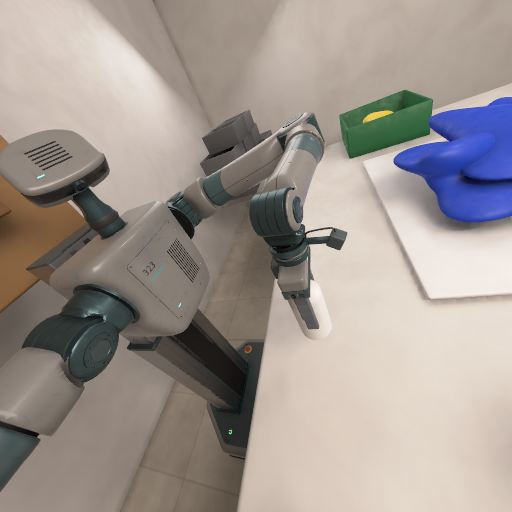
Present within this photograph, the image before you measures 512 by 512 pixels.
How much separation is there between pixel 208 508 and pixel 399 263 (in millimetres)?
1452

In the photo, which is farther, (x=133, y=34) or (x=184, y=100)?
(x=184, y=100)

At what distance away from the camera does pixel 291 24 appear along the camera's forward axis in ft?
6.796

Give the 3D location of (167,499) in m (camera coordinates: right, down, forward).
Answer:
(-0.470, 1.293, 1.137)

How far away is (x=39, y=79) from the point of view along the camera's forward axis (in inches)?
45.47

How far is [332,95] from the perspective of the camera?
7.780 feet

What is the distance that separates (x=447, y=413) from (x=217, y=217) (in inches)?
97.33

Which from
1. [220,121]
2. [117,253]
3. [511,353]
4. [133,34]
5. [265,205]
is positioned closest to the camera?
[265,205]

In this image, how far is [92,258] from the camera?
0.424 m

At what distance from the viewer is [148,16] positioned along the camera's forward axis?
204.5 cm

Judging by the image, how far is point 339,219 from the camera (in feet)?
3.520

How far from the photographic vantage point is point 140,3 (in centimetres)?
197.2

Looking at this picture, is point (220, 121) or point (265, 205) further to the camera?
point (220, 121)

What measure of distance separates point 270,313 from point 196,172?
205.4cm

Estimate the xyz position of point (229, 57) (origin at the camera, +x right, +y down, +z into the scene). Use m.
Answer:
(-0.287, -2.149, 2.318)

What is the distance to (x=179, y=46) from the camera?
91.87 inches

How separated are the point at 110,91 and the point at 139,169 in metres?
0.544

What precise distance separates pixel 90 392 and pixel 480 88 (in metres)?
4.042

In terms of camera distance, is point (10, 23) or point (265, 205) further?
point (10, 23)

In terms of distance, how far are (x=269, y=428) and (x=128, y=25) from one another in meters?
2.900

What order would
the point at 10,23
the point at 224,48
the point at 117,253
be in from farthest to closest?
the point at 224,48, the point at 10,23, the point at 117,253

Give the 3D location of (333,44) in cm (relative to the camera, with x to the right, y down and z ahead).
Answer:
(76.3, -208.3, 210.9)

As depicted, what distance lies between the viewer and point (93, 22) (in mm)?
1504
